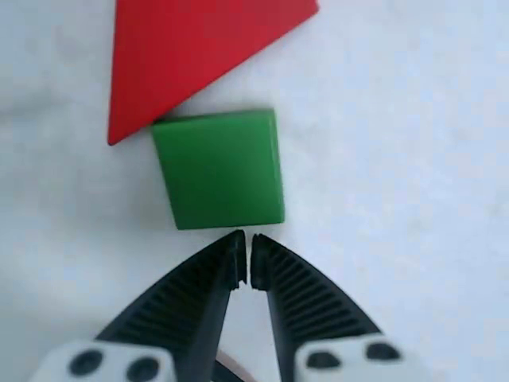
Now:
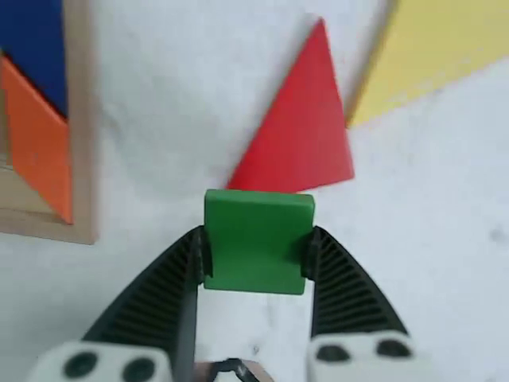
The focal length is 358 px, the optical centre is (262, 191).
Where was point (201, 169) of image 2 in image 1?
[51, 56]
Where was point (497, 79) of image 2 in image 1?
out of view
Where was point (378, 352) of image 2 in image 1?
on the gripper
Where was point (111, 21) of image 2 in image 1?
out of view
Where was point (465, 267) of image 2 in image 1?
out of view
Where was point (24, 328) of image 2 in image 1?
out of view
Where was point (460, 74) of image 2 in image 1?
out of view
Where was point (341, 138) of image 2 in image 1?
out of view
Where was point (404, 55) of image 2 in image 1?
out of view
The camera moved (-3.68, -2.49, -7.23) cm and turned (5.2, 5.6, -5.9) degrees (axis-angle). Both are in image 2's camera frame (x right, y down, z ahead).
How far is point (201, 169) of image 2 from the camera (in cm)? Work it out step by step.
Match in image 1: (51, 56)
Lens distortion: small
Corrected for the turn = (51, 56) rotated by (-5.2, -5.6, 5.9) degrees = (23, 62)
Parallax in x = 23 - 201 = -178 px
Pixels from centre = 23 - 262 = -239 px
Depth = (focal length · move right - pixels from centre · move ahead) / parallax = (358 · (-3.68) - (-239) · (-7.23)) / (-178) = (-1317.44 - 1727.97) / (-178) = -3045.41 / (-178) = 17.1 cm
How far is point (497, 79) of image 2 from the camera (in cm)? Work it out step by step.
Match in image 1: out of view, so can't triangulate
Depth ≈ 15.6 cm
